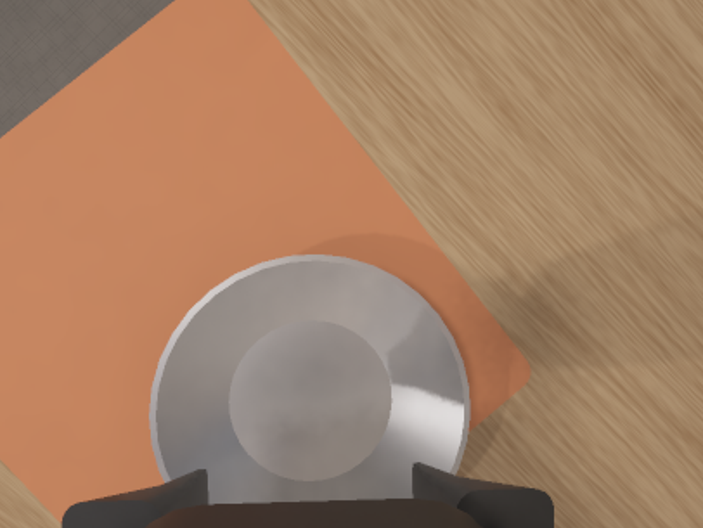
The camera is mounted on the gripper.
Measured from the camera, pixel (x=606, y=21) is 24.3 centimetres away.
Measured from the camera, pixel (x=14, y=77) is 79.8 centimetres away.
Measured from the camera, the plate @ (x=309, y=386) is 20.9 centimetres away.
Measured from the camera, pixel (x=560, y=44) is 23.8 centimetres away.
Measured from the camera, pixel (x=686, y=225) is 25.0 centimetres away.
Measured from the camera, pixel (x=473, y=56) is 23.0 centimetres away.
